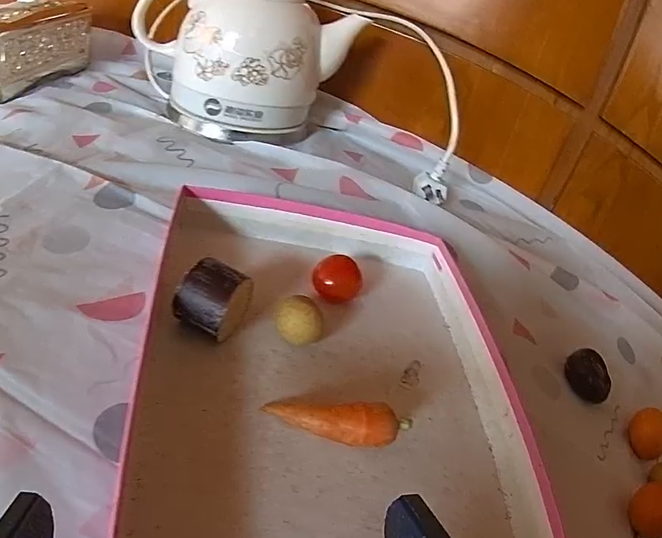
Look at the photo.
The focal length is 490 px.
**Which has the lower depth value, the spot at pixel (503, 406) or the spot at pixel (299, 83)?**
the spot at pixel (503, 406)

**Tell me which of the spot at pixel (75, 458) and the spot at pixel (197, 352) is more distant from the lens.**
the spot at pixel (197, 352)

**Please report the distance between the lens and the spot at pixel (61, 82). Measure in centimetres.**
approx. 48.4cm

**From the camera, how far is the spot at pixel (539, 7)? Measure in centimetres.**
approx. 43.9cm

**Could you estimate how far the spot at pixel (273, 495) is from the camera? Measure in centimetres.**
approx. 17.7cm

